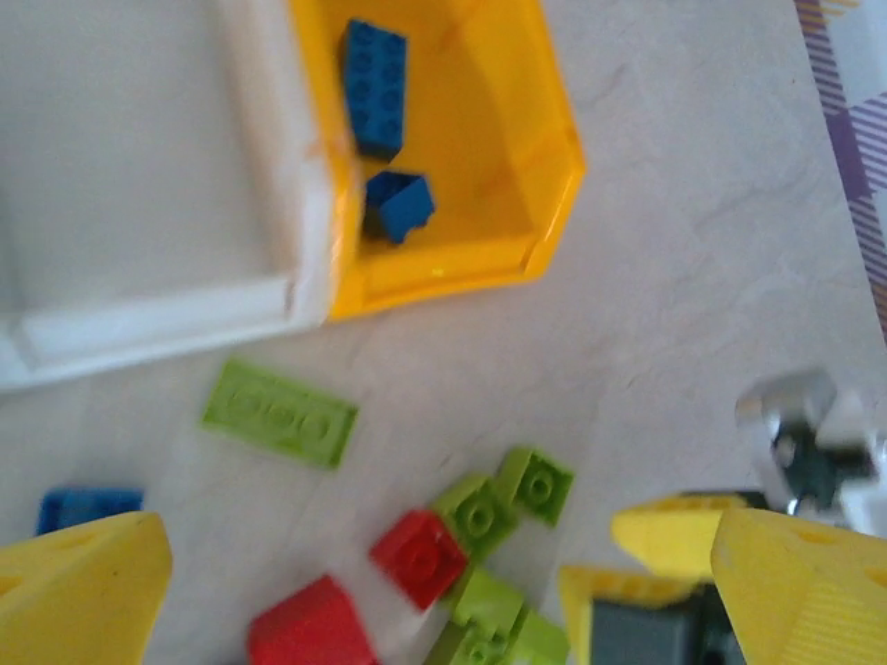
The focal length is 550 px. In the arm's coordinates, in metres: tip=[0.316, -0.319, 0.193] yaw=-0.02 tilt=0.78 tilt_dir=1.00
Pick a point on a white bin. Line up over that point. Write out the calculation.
White bin: at (139, 166)
Spot straight below the gripper: (262, 479)
Offset right in the image ≈ -0.061 m
Offset up in the image ≈ 0.136 m
Image right, in the arm's axes = (cos(yaw), sin(yaw)) = (cos(-0.02), sin(-0.02)) = (1.000, -0.020)
Image up, in the arm's axes = (-sin(yaw), cos(yaw)) = (0.020, 1.000)
Move = offset right · image right + offset up · image up = -0.061 · (1.000, -0.020) + 0.136 · (0.020, 1.000) = (-0.058, 0.137) m
Goal = tip + move = (0.316, -0.319) + (-0.058, 0.137) = (0.258, -0.182) m
Distance to move = √((-0.058)² + 0.137²) = 0.149 m
Lined up before moving (within 0.02 m)? 0.149 ≥ 0.02, so no
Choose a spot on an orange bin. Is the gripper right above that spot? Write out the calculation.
Orange bin: at (548, 166)
Spot straight below the gripper: (262, 479)
Offset right in the image ≈ 0.111 m
Offset up in the image ≈ 0.142 m
Image right, in the arm's axes = (cos(yaw), sin(yaw)) = (cos(-0.02), sin(-0.02)) = (1.000, -0.020)
Image up, in the arm's axes = (-sin(yaw), cos(yaw)) = (0.020, 1.000)
Move = offset right · image right + offset up · image up = 0.111 · (1.000, -0.020) + 0.142 · (0.020, 1.000) = (0.114, 0.140) m
Goal = tip + move = (0.316, -0.319) + (0.114, 0.140) = (0.430, -0.179) m
Distance to move = √(0.114² + 0.140²) = 0.181 m
Lined up (within 0.02 m)? 0.181 ≥ 0.02, so no
